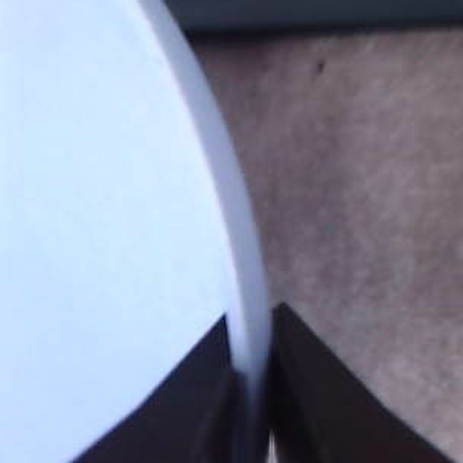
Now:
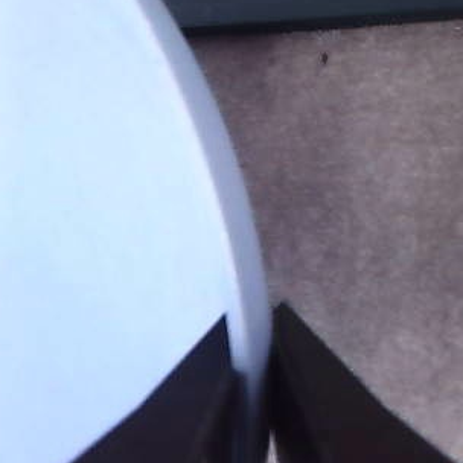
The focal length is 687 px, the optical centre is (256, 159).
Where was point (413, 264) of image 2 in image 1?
[410, 287]
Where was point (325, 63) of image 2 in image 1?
[321, 71]
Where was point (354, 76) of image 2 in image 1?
[350, 87]
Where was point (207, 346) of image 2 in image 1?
on the gripper
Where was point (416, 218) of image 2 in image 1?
[414, 239]
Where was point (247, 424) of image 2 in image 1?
on the gripper
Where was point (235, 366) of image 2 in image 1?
on the gripper
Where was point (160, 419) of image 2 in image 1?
on the gripper
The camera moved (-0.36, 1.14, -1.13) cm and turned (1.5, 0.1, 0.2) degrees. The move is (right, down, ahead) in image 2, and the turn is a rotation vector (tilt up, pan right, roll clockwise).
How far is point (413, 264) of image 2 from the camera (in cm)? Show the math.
Match in image 1: (410, 287)
Lens distortion: small
With the camera's turn undone = (410, 287) rotated by (-1.5, -0.1, -0.2) degrees = (410, 305)
Parallax in y = 305 − 264 = 41 px
Pixels from centre = 305 − 159 = 146 px
Depth = (focal length × move down − pixels from centre × move ahead) ÷ parallax = (687 × 1.14 − 146 × (-1.13)) ÷ 41 = (783.18 − (-164.98)) ÷ 41 = 948.16 ÷ 41 = 23.1 cm
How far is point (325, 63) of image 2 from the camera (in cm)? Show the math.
Match in image 1: (321, 71)
Lens distortion: small
With the camera's turn undone = (321, 71) rotated by (-1.5, -0.1, -0.2) degrees = (319, 89)
Parallax in y = 89 − 63 = 26 px
Pixels from centre = 89 − 159 = -70 px
Depth = (focal length × move down − pixels from centre × move ahead) ÷ parallax = (687 × 1.14 − (-70) × (-1.13)) ÷ 26 = (783.18 − 79.1) ÷ 26 = 704.08 ÷ 26 = 27.1 cm
